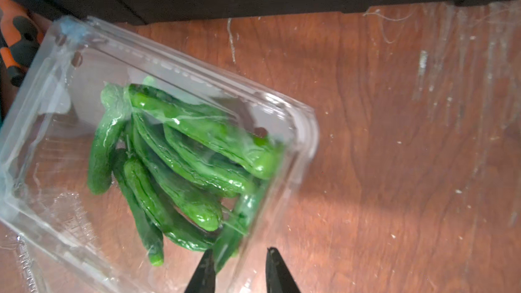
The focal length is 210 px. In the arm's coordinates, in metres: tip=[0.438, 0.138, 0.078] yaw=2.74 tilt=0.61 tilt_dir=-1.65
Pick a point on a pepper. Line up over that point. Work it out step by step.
Pepper: at (150, 234)
Where the gripper would land: (266, 226)
Gap right in the picture ≈ -0.076 m
Gap up in the picture ≈ -0.002 m
Picture right, in the arm's axes = (cos(yaw), sin(yaw)) = (cos(2.74), sin(2.74)) = (-0.920, 0.391)
Picture up, in the arm's axes = (-sin(yaw), cos(yaw)) = (-0.391, -0.920)
Move = gap right · picture right + gap up · picture up = -0.076 · (-0.920, 0.391) + (-0.002) · (-0.391, -0.920) = (0.071, -0.028) m
New position = tip + move = (0.438, 0.138) + (0.071, -0.028) = (0.509, 0.110) m
Length of the move = √(0.071² + (-0.028)²) = 0.076 m
Lined up before moving (within 0.02 m)? 0.076 ≥ 0.02, so no
